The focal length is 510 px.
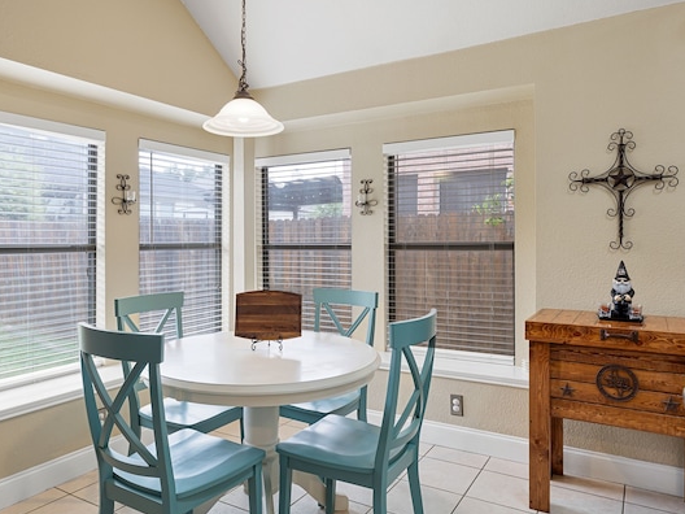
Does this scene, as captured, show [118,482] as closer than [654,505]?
Yes

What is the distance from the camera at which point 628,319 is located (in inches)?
95.2

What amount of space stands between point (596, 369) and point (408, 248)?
1568 millimetres

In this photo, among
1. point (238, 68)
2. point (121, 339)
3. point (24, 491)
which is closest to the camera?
point (121, 339)

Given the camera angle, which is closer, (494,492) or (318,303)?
(494,492)

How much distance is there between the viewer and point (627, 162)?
106 inches

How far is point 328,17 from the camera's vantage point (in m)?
3.12

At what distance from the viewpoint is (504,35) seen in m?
2.93

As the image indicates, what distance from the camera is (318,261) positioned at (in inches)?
158

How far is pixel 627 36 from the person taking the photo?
8.74 ft

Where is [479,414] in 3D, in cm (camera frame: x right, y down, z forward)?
(83, 96, 315)

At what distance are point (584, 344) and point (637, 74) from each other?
4.67 feet

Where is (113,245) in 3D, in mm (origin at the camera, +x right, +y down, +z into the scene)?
(-1468, -71, 3208)

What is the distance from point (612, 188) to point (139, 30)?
2826 mm

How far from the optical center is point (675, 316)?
2.61 metres

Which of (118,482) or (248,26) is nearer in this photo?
(118,482)

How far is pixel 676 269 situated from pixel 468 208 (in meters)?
1.24

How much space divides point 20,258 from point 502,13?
3.00 metres

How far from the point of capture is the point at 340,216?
153 inches

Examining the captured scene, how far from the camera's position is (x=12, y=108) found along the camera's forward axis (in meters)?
2.68

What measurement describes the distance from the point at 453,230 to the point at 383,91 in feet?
3.40

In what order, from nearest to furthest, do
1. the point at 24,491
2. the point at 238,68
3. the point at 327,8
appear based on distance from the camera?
the point at 24,491 < the point at 327,8 < the point at 238,68

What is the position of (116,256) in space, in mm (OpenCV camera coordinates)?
(-1460, -4, 3229)
